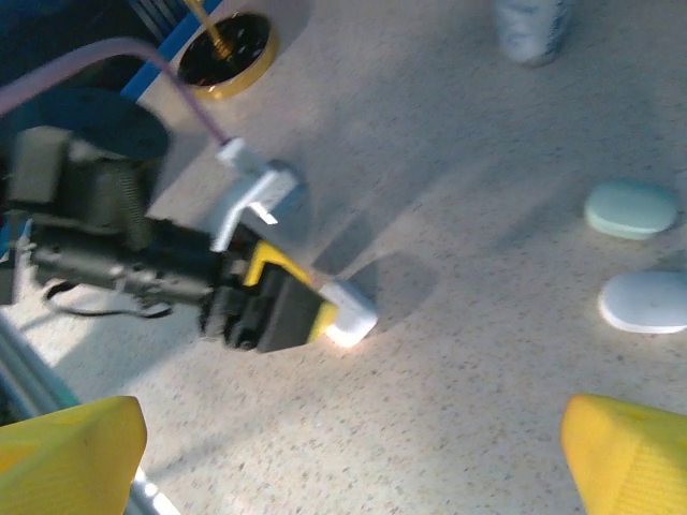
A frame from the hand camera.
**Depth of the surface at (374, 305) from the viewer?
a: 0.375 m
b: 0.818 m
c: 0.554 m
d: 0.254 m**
a

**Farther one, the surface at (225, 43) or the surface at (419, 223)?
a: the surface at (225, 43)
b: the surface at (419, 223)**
a

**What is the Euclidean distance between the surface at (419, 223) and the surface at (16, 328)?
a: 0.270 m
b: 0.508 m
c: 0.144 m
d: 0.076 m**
b

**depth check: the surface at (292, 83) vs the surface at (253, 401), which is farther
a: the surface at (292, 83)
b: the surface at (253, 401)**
a

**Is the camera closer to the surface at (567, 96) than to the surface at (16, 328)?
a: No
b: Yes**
b

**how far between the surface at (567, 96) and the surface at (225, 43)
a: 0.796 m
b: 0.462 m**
b

